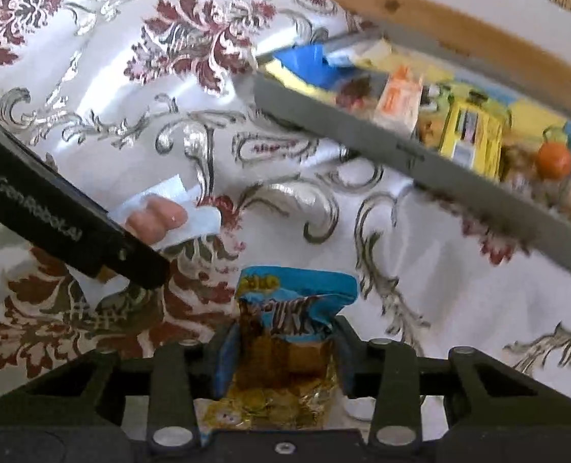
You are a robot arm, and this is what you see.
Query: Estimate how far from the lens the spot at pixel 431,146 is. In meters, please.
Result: 0.291 meters
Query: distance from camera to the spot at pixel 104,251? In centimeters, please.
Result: 11.4 centimeters
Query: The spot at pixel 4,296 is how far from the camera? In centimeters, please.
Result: 17.3 centimeters
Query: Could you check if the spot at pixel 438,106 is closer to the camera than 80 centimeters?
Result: yes
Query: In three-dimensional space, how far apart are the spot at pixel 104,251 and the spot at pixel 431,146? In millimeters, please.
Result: 263 millimeters
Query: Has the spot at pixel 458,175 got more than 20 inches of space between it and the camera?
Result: no
